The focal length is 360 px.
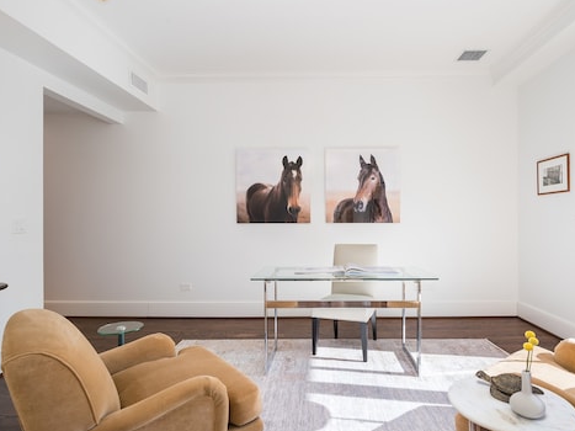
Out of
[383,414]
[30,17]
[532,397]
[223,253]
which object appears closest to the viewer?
[532,397]

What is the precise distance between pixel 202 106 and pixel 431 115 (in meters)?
2.98

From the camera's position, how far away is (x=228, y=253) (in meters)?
4.76

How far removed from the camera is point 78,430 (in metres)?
1.41

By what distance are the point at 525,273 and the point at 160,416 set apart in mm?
4368

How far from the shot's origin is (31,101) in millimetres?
3490

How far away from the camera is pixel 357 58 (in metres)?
4.09

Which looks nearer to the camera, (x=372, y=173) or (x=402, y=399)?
(x=402, y=399)

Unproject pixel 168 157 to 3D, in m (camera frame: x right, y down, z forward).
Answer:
(-1.53, -0.76, 4.86)

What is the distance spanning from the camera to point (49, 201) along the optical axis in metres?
5.03

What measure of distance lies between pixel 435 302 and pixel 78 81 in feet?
15.6

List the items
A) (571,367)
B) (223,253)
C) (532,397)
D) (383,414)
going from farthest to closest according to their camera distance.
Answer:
1. (223,253)
2. (383,414)
3. (571,367)
4. (532,397)

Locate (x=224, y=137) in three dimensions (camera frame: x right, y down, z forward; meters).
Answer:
(-0.79, -1.02, 4.77)

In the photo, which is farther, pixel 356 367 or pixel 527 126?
pixel 527 126

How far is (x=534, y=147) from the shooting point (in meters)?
3.95

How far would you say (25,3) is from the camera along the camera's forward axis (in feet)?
9.15

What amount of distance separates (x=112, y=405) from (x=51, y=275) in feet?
13.9

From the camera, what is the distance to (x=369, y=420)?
7.23 feet

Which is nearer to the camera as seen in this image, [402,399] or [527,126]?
[402,399]

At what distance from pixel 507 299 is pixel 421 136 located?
7.83ft

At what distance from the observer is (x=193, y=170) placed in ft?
15.8

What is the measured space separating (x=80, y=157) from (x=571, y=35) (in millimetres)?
5721

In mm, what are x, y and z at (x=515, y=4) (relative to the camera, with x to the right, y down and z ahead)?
(1995, -1844, 2940)
